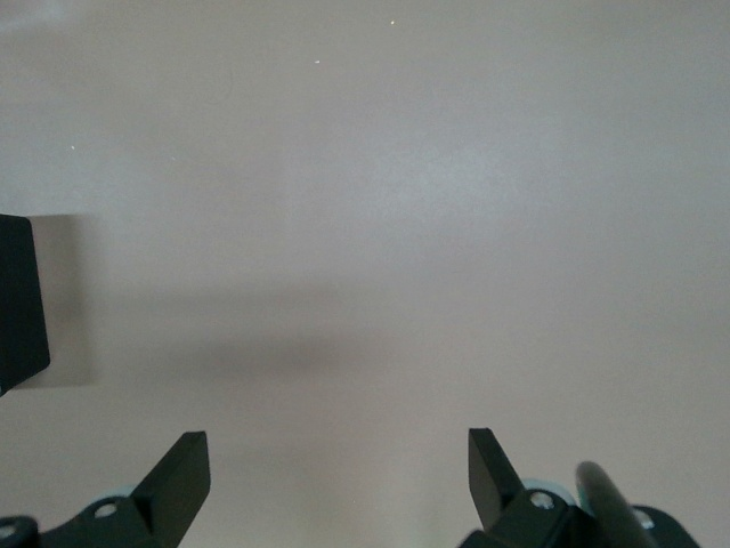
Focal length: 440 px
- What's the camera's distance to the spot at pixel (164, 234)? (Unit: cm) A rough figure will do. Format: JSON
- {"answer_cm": 63}
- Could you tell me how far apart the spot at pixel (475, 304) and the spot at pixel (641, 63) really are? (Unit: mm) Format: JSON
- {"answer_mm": 397}
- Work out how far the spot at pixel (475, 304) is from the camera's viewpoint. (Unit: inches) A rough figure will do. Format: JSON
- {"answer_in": 25}
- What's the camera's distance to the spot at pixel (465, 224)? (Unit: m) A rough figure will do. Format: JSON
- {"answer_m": 0.62}
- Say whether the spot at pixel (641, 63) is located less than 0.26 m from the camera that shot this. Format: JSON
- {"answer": false}
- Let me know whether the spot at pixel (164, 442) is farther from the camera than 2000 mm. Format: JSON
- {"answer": false}
